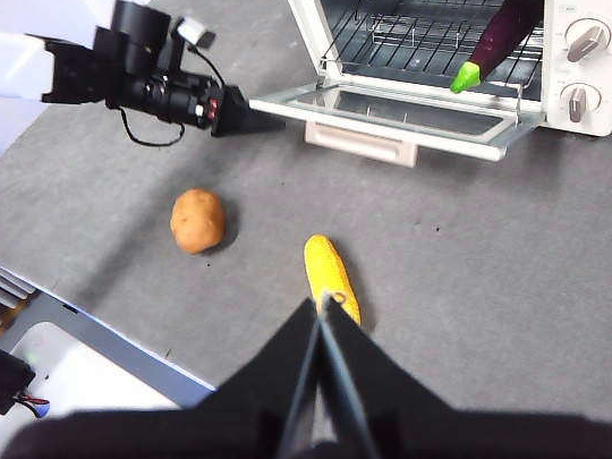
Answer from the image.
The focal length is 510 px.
The distance from the camera to pixel (101,67) is 53 cm.
Subtracting the depth of pixel (222,332) from that of pixel (248,25) gives 31 cm.
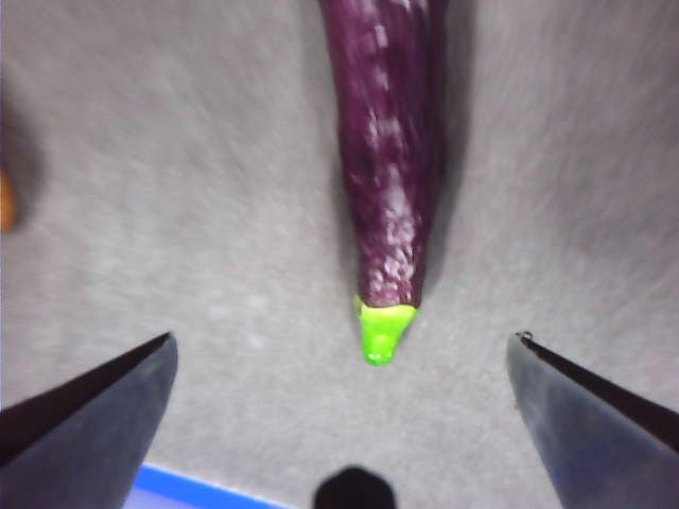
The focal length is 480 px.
The distance from the camera to pixel (423,110) is 15 cm.
Subtracting the depth of pixel (634,286) from that of pixel (24,327) gives 5 cm.
